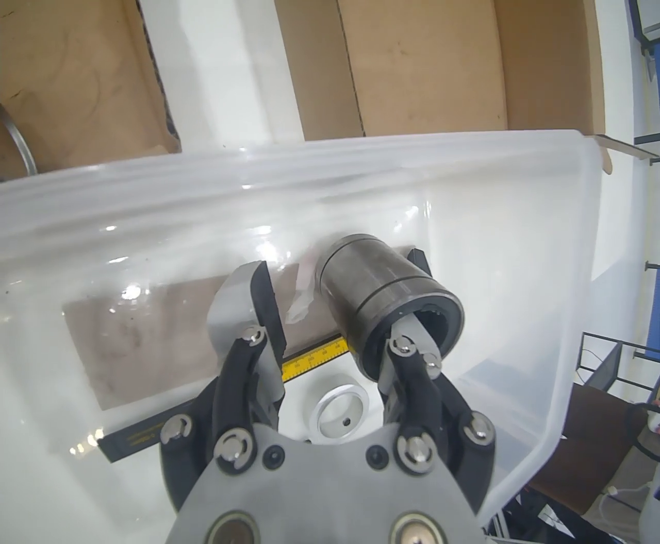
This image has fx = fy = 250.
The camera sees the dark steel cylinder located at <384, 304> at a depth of 4.1 inches.
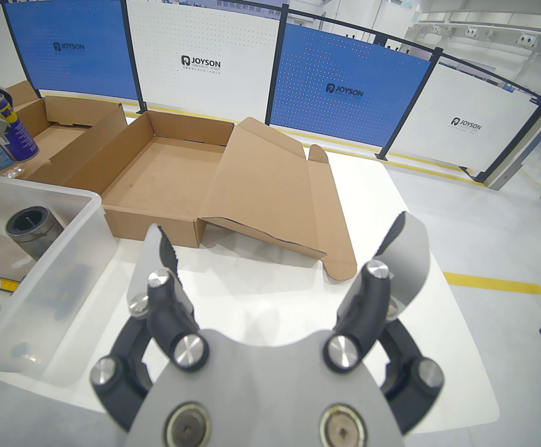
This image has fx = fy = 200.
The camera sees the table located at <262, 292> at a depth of 11.2 inches.
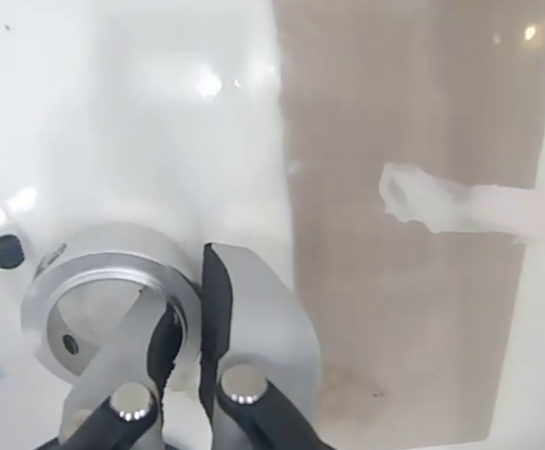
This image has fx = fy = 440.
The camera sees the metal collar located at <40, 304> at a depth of 4.2 inches.
